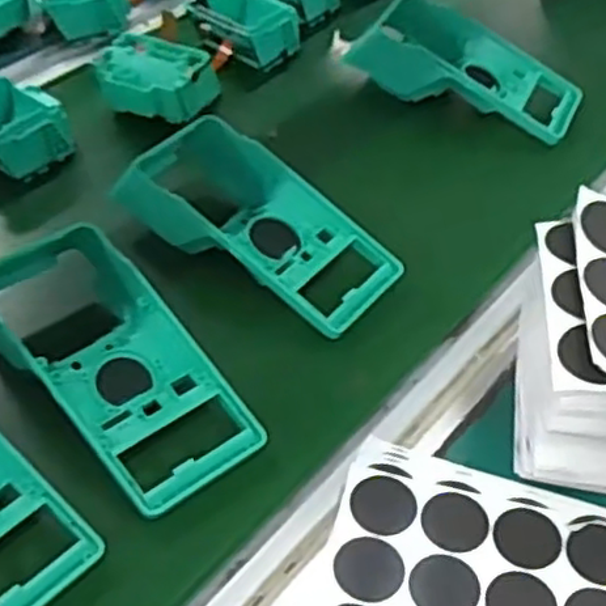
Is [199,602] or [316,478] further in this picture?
[316,478]

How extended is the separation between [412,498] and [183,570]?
0.401ft

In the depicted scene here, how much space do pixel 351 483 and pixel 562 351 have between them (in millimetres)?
125

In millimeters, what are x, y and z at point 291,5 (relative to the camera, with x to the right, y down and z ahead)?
(-9, -252, 769)

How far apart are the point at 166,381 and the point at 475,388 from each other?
181 millimetres

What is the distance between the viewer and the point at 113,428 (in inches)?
16.70

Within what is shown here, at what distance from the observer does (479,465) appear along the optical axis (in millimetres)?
434

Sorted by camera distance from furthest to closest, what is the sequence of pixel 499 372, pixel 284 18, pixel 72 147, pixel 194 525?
pixel 284 18 > pixel 72 147 > pixel 499 372 > pixel 194 525

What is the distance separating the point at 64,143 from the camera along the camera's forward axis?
24.38 inches

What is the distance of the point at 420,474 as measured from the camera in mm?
419

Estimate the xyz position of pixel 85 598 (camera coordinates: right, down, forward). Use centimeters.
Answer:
(-10.6, 14.4, 37.7)

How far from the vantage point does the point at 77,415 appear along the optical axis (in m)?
0.425

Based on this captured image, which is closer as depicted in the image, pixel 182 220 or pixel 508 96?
pixel 182 220

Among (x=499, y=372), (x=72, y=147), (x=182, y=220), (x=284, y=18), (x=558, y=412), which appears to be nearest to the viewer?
(x=558, y=412)

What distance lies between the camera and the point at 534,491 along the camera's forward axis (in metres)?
0.414

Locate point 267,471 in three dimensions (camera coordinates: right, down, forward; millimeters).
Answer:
(-19, 92, 427)

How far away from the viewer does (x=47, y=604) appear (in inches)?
14.43

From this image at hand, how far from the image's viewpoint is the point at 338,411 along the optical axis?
46.1 centimetres

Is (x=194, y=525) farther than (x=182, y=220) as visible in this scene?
No

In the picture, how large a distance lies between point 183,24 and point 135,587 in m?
0.519

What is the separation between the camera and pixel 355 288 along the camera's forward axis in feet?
1.719

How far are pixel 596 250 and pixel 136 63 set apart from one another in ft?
1.334

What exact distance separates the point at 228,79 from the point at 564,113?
28.2cm
